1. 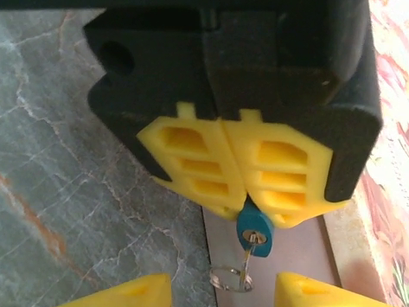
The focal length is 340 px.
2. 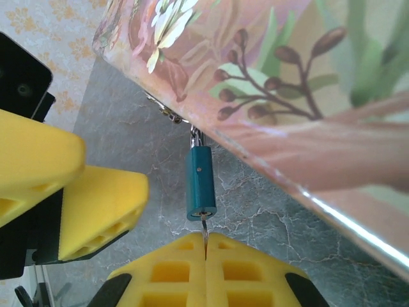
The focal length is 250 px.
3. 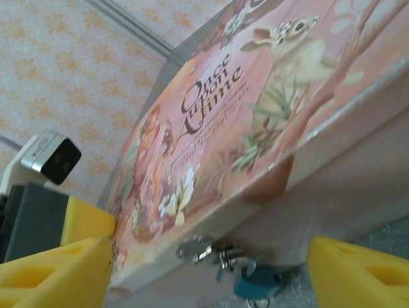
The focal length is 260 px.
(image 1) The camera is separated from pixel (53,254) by 5.0 inches.
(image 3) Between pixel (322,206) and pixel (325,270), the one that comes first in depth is pixel (325,270).
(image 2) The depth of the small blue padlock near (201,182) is 3.6 inches.
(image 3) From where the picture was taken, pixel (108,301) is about 6.7 inches away.
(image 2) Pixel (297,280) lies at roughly 2.4 inches from the camera.
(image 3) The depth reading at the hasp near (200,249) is 4.9 inches.
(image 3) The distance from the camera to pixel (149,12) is 26.9 inches.
